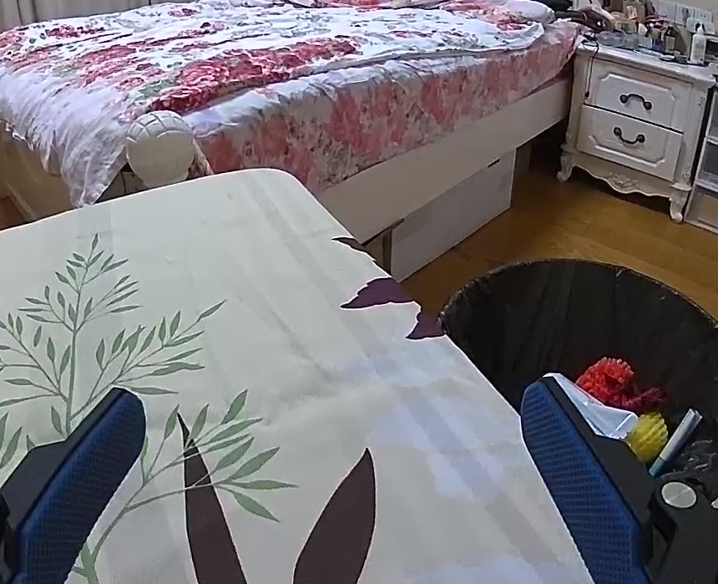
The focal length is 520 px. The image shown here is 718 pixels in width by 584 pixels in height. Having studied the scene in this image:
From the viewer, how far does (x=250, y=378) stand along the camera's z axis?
0.840ft

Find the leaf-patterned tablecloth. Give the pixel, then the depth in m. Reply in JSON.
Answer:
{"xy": [158, 325], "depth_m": 0.286}

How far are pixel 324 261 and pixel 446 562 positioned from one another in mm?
218

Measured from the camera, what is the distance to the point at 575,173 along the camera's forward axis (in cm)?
193.9

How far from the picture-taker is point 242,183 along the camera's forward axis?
443 millimetres

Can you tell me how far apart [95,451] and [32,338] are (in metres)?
0.237

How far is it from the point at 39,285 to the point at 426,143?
3.123 feet

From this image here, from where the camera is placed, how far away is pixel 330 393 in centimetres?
25.1

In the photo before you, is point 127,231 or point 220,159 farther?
point 220,159

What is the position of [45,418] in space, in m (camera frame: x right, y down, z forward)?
(-0.158, 0.068, 0.222)

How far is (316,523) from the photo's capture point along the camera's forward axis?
0.192 m

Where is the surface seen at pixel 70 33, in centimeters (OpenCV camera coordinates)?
(-112.6, -100.1, 158.7)

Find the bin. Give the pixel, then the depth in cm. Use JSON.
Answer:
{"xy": [542, 308], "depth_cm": 46.0}

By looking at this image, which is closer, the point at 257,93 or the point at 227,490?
the point at 227,490

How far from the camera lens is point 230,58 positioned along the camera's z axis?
0.823m

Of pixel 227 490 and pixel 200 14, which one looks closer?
pixel 227 490

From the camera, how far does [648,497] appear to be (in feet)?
0.235

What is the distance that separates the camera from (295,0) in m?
1.886

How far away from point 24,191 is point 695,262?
2.285m
